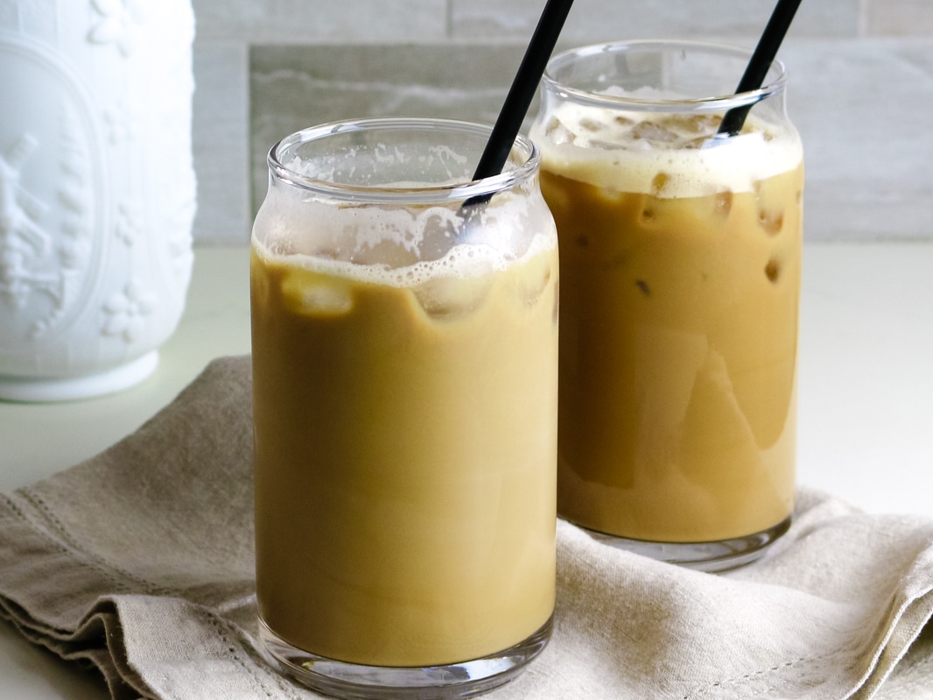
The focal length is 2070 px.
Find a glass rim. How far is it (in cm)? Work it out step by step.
Location: (391, 190)
Endpoints: (270, 159), (538, 166)
Span in the image = √((538 - 270)² + (166 - 159)²) = 268 px
Actual span ≈ 6.3 cm
Distance from the camera = focal length × actual span / span in the image = 2070 × 6.3 / 268 = 48.7 cm
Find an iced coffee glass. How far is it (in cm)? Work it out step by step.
Location: (674, 298)
Endpoints: (661, 41), (695, 567)
Span in the image = √((695 - 661)² + (567 - 41)²) = 527 px
Actual span ≈ 14.1 cm
Distance from the camera = focal length × actual span / span in the image = 2070 × 14.1 / 527 = 55.4 cm
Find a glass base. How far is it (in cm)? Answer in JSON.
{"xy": [54, 384], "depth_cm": 71.5}
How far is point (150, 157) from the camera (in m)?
0.686
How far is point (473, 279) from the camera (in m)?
0.479
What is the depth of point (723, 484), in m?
0.562
